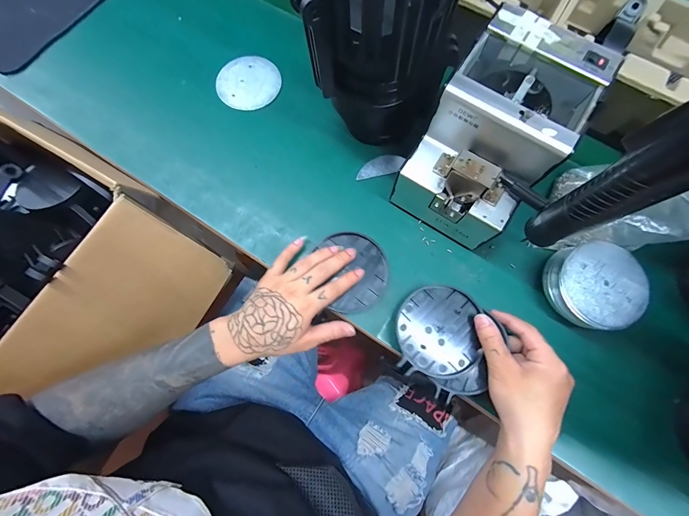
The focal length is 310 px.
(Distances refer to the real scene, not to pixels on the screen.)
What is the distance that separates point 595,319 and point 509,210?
154 millimetres

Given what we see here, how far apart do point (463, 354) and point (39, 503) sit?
36.2 centimetres

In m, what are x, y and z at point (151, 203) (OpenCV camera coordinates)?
(-0.668, -0.188, 1.063)

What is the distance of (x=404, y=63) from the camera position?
0.275m

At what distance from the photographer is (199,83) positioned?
18.25 inches

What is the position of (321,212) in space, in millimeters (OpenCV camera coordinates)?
(-30, -60, 405)

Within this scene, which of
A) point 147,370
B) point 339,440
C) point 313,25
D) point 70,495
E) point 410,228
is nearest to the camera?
point 70,495

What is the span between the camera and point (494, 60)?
316 millimetres

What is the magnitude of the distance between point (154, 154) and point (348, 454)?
0.509 meters

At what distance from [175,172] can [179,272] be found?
13.8 cm

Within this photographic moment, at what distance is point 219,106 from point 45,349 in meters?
0.374

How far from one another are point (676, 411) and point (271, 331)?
456 millimetres

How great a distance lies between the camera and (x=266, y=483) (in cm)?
32.8

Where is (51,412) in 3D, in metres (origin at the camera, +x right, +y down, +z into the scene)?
(-0.274, 0.144, 0.286)

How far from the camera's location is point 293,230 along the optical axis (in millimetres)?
400

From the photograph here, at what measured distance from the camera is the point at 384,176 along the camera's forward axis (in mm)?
417

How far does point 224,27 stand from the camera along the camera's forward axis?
490mm

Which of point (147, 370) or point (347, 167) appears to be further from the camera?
point (347, 167)

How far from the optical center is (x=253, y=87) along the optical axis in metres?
0.454

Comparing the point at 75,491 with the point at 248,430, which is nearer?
the point at 75,491

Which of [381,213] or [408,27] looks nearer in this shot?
[408,27]

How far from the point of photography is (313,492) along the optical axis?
365 mm

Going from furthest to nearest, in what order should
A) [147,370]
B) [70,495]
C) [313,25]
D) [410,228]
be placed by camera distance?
[410,228], [147,370], [313,25], [70,495]
